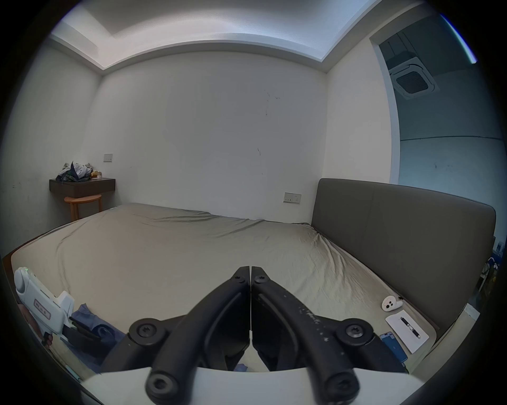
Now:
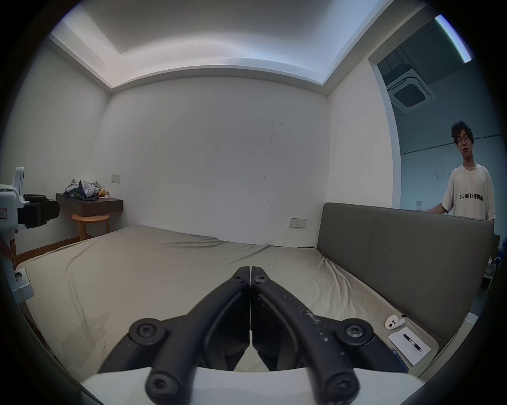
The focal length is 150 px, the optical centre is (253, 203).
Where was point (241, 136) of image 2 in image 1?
[235, 109]
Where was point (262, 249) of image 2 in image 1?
[255, 224]
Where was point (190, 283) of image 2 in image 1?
[178, 255]
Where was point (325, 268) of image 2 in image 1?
[319, 244]
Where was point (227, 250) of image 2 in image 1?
[219, 223]
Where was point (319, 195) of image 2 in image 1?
[315, 171]
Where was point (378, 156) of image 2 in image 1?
[377, 132]
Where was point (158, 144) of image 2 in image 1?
[150, 120]
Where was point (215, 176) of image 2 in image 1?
[207, 149]
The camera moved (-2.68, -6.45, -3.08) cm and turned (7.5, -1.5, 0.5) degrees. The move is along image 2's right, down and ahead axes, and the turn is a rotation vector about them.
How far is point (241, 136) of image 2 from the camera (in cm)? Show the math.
Match in image 1: (235, 109)
Lens distortion: too large to triangulate
Depth by eye: about 141.2 cm
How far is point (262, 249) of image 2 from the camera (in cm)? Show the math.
Match in image 1: (255, 224)
Lens distortion: small
Corrected for the turn = (255, 224) rotated by (-7.5, 1.5, -0.5) degrees = (259, 245)
Parallax in y = 245 - 249 = -4 px, too small to triangulate
Depth by eye: about 132.9 cm
